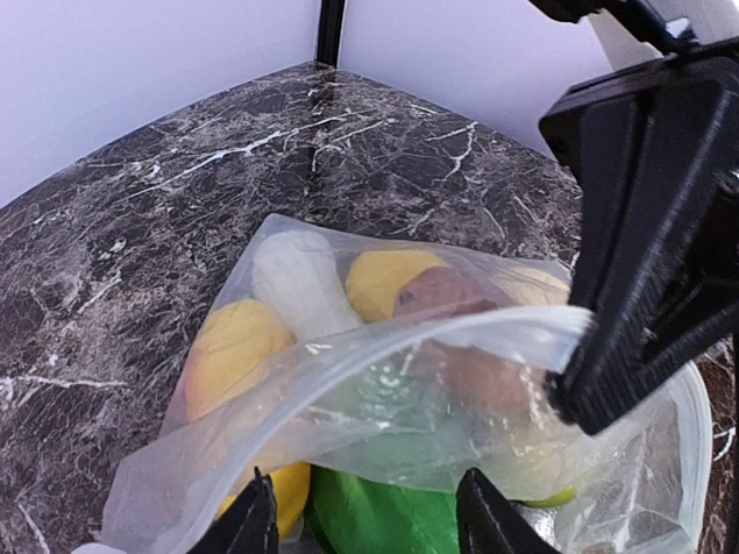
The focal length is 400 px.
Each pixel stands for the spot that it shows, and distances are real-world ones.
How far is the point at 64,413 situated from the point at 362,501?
191 mm

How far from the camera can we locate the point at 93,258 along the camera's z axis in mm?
265

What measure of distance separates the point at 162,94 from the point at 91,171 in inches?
6.37

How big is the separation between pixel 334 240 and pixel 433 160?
176mm

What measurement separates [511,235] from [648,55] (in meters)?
0.28

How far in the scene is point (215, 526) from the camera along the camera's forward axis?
0.210 feet

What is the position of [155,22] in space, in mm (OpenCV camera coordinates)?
(-255, -307, 364)

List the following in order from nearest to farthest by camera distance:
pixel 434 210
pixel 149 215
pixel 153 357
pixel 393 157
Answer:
1. pixel 153 357
2. pixel 149 215
3. pixel 434 210
4. pixel 393 157

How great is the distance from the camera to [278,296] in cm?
26.4

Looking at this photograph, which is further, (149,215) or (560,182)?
(560,182)

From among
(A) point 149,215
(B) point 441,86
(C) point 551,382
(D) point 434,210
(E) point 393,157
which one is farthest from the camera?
(B) point 441,86

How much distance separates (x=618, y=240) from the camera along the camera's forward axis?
2.78 inches

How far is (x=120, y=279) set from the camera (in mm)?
258

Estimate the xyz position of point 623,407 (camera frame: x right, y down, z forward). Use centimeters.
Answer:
(5.4, 2.7, 6.9)

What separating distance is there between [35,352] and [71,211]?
153 millimetres

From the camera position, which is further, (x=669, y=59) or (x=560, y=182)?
(x=560, y=182)

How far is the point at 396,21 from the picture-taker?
0.57 m

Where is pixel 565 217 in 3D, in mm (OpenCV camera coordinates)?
(211, -64, 392)

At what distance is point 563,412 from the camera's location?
7.0cm

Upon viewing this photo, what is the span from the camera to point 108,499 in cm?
16.0

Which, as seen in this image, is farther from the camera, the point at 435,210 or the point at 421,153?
the point at 421,153

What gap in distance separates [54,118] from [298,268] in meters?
0.34

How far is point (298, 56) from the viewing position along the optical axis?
23.97 inches
